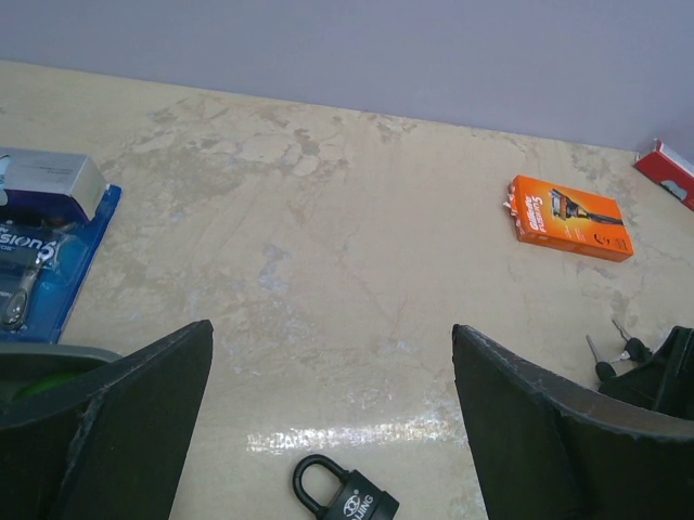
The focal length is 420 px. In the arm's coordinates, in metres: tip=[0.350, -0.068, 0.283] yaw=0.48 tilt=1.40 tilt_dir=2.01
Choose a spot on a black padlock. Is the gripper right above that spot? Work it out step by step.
Black padlock: at (360, 501)
Where the gripper would land: (264, 447)
Offset right in the picture ~ 0.080 m
Offset up in the picture ~ -0.042 m
Picture right, in the arm's axes = (cos(yaw), sin(yaw)) = (cos(0.48), sin(0.48)) = (0.887, 0.462)
Picture up, in the arm's axes = (-sin(yaw), cos(yaw)) = (-0.462, 0.887)
Move = offset right * picture right + offset up * picture up = 0.080 * (0.887, 0.462) + (-0.042) * (-0.462, 0.887) = (0.090, 0.000) m
Target = tip + move = (0.350, -0.068) + (0.090, 0.000) = (0.440, -0.068) m
Length of the move = sqrt(0.090**2 + 0.000**2) = 0.090 m
Lined up (within 0.02 m)? 0.090 >= 0.02, so no
